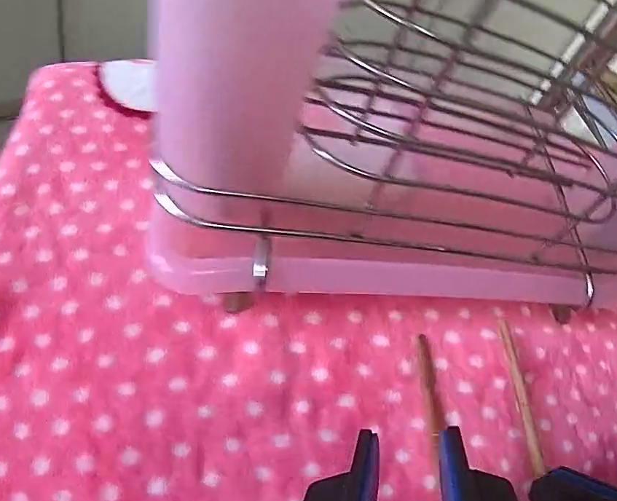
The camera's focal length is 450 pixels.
Tell me the distance from the camera to pixel (85, 435). (in cm) Return JSON.
Answer: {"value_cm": 15.5}
Between pixel (352, 416) and pixel (467, 329), what's closest to the camera? Return JSON.
Answer: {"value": "pixel (352, 416)"}
How far is pixel (376, 404) from pixel (467, 329) in cm? Return JSON.
Answer: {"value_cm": 6.8}
Please report the distance between the lens and pixel (177, 143). (in cm) Return JSON.
Answer: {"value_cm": 15.1}
How far is pixel (376, 404) from where the picture was taken in cm? Return JSON.
Answer: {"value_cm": 18.7}
How much is the distance from pixel (352, 416) to pixel (68, 400) in cm? Return JSON.
Answer: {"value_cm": 12.5}
At what distance from the camera does pixel (68, 400) appear in cm? Return JSON.
Answer: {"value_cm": 16.2}
How far back from the lens is pixel (293, 236) in cm? Return JSON.
Answer: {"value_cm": 18.2}
